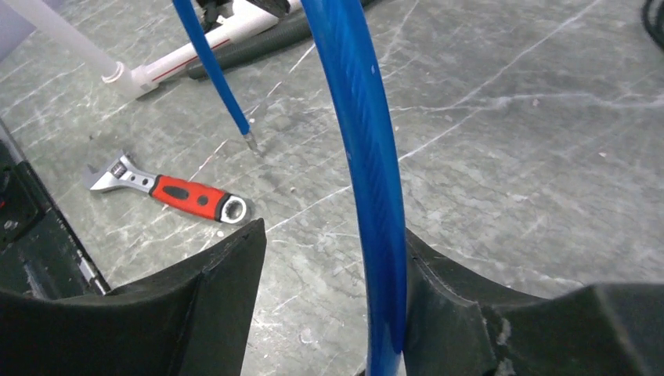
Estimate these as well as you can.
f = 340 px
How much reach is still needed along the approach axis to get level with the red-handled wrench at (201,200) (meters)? 0.151 meters
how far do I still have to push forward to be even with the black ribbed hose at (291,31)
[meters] 0.350 meters
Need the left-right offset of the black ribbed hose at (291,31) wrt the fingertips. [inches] 2.2 inches to the left
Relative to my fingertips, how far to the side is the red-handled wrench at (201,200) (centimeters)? 14.8 centimeters to the left
